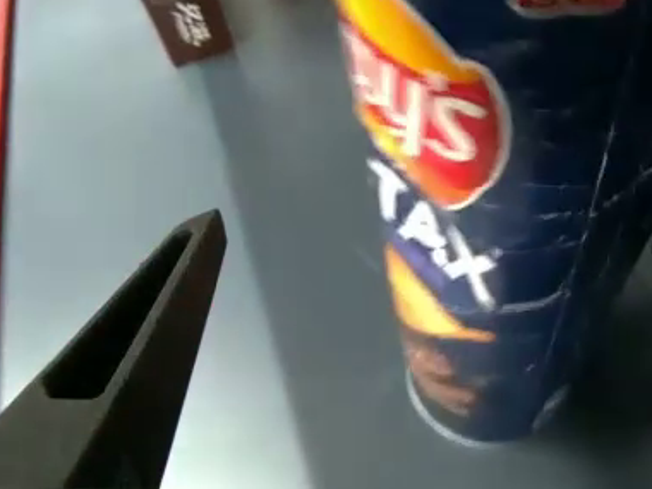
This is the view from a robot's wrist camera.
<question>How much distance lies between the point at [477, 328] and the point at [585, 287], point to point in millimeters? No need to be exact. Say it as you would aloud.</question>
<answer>twenty-eight millimetres</answer>
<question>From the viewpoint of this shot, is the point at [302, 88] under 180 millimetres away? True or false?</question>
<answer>false</answer>
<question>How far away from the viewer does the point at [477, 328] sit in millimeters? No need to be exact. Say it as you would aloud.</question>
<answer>one hundred thirty-two millimetres</answer>
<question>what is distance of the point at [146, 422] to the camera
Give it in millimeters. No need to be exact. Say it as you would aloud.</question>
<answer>eighty-nine millimetres</answer>
